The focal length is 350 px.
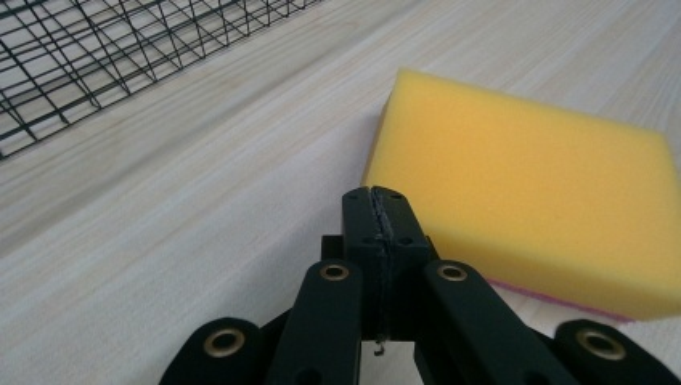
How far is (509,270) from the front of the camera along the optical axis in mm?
120

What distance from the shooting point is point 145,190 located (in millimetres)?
138

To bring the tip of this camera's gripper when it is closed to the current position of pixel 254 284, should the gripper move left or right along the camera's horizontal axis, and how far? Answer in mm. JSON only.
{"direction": "left", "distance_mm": 41}

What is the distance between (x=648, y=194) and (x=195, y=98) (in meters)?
0.189

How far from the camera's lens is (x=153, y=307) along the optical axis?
11.8 centimetres

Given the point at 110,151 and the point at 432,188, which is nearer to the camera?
the point at 432,188

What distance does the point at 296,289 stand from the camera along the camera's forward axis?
0.125 meters

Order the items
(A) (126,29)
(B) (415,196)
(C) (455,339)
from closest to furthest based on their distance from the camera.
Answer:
(C) (455,339), (B) (415,196), (A) (126,29)

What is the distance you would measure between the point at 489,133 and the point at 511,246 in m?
0.046

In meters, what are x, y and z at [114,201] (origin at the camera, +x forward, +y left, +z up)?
(0.135, 0.087, -0.004)

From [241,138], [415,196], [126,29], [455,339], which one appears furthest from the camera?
[126,29]

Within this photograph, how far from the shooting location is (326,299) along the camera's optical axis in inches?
2.48

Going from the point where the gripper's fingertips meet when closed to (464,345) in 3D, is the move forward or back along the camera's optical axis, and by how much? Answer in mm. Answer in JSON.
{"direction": "back", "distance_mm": 58}

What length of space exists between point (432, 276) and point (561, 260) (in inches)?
2.53

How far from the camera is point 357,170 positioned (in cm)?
15.2

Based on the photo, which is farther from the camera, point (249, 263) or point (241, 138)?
point (241, 138)

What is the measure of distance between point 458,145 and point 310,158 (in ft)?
0.202

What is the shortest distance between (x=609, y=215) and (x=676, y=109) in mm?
126

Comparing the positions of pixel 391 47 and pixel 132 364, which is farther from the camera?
pixel 391 47

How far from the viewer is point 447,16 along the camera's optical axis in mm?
212

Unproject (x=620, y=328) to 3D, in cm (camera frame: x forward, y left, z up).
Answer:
(12.3, -10.0, -4.9)

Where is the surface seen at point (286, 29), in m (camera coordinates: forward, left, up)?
(0.192, 0.029, 0.090)

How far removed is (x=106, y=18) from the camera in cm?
18.3

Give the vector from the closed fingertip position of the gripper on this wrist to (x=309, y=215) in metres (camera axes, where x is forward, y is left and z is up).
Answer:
(0.027, 0.023, -0.003)

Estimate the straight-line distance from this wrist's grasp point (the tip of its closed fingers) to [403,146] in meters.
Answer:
0.032

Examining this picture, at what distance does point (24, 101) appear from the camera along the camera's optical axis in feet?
0.503

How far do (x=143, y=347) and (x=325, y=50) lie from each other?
158 mm
